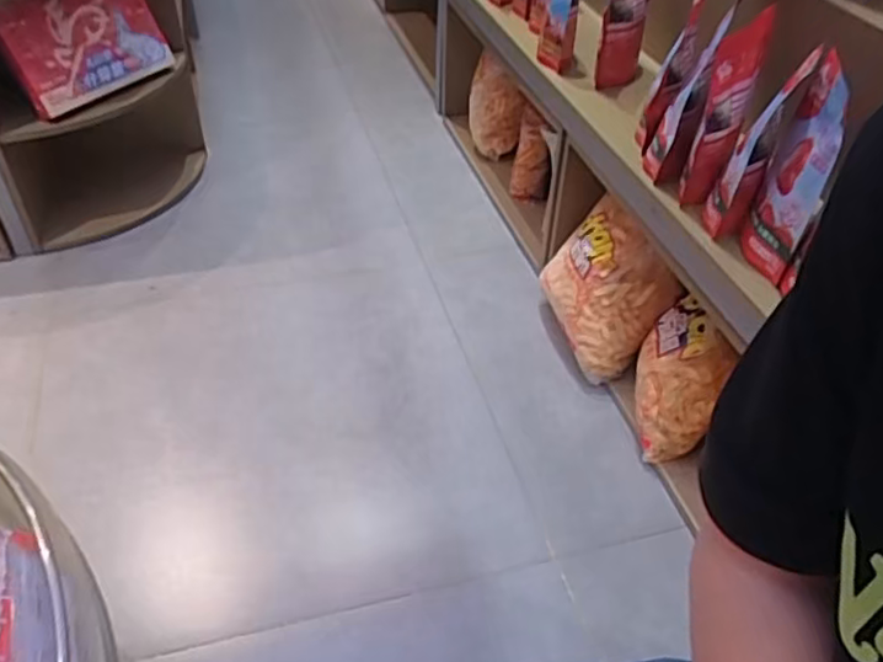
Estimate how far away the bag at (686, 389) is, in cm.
128.4
